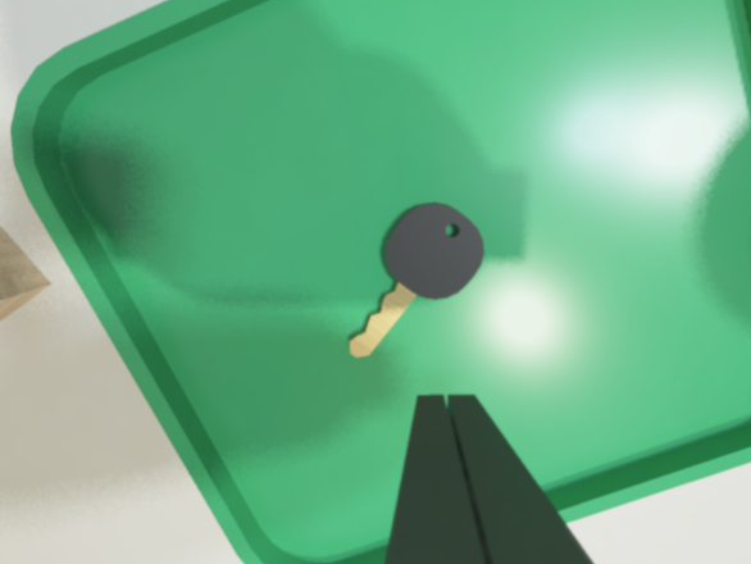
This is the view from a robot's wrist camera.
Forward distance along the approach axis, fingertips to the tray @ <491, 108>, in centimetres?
Approx. 4.7 cm.
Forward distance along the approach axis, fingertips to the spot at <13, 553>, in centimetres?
Approx. 4.6 cm.
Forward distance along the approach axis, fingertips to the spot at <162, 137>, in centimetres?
Approx. 4.8 cm.
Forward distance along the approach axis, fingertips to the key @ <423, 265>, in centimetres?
Approx. 4.2 cm.
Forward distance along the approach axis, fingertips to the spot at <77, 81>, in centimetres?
Approx. 4.5 cm.
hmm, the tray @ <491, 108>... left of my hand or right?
Should be right.
